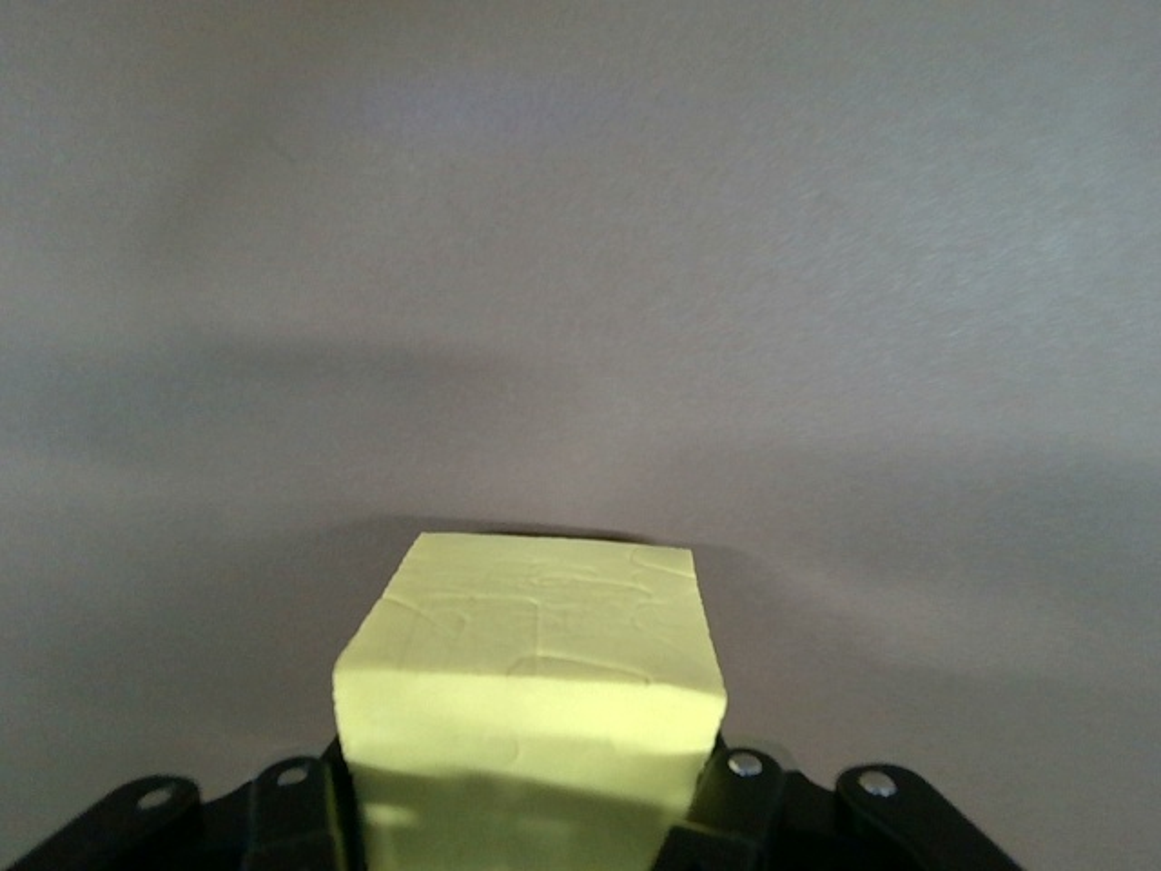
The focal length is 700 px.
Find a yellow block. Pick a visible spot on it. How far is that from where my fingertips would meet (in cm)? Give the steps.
Where the fingertips would meet: at (538, 694), depth ~ 16.4 cm
Yellow block: at (530, 694), depth ~ 11.1 cm
Ahead = object depth - fingertip depth = 11.1 - 16.4 = -5.3 cm
Right of the fingertips ~ 0.2 cm
Down from the fingertips ~ -1.9 cm
Distance = sqrt(ahead**2 + right**2 + down**2) = sqrt((-5.3)**2 + 0.2**2 + (-1.9)**2) = 5.6 cm
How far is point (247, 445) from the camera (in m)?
0.188
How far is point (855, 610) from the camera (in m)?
0.186
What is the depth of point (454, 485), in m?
0.187
